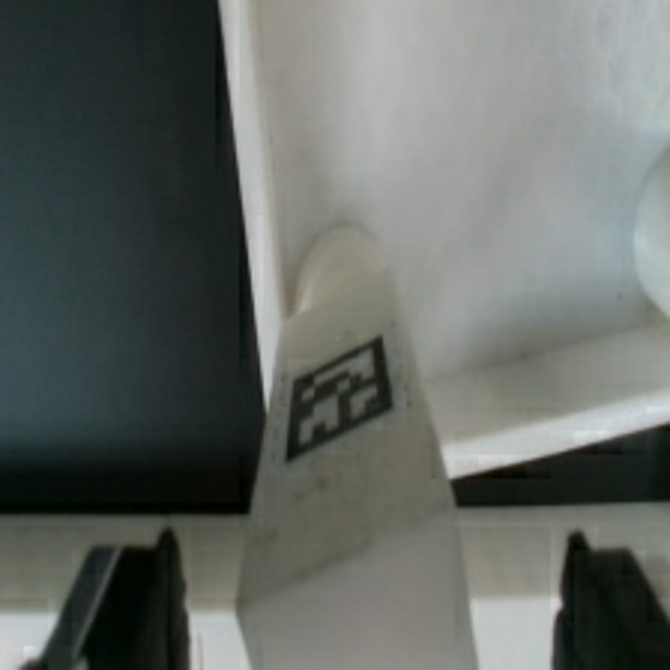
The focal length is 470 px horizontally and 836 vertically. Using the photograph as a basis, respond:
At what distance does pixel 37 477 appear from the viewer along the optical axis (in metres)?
0.166

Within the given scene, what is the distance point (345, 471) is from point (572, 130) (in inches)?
4.61

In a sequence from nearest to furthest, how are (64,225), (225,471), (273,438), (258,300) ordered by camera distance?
1. (273,438)
2. (258,300)
3. (64,225)
4. (225,471)

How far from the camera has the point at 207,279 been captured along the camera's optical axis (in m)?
0.156

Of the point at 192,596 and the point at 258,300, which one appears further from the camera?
the point at 192,596

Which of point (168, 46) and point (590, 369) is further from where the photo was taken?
point (590, 369)

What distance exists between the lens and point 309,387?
3.86 inches

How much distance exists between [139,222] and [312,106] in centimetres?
5.9

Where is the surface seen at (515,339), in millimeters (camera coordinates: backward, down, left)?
(-166, 2, -62)

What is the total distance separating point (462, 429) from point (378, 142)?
0.187ft

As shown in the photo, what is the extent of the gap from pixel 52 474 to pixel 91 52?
0.274ft

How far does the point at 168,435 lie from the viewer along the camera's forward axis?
0.166 metres

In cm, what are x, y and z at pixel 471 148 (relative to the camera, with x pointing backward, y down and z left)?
(-15.2, -3.3, -4.2)

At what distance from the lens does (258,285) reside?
0.128 meters

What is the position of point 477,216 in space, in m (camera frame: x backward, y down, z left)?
(-0.156, -0.021, -0.045)

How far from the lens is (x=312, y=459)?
82mm

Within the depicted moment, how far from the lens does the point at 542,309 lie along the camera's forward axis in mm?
164

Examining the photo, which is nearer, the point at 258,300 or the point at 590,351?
the point at 258,300

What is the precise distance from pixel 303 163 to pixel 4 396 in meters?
0.110

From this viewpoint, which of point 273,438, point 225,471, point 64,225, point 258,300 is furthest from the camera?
point 225,471

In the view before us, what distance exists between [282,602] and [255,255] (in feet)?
0.234

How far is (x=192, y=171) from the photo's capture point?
0.488 ft

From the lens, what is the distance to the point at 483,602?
6.06 inches
